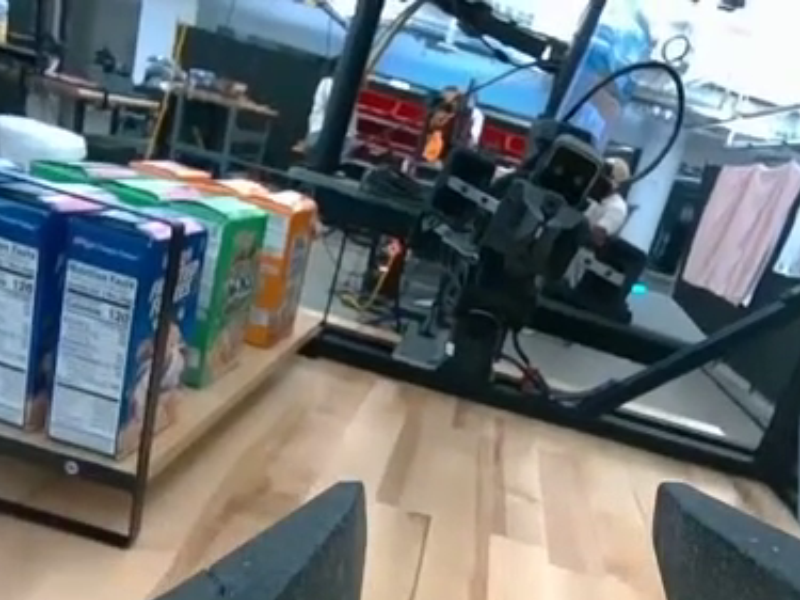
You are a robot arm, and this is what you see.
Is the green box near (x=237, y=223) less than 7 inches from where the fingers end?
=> no
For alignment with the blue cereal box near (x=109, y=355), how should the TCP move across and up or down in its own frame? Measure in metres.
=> 0.179 to the left, 0.044 down
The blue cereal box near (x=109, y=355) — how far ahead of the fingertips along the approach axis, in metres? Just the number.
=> 0.228
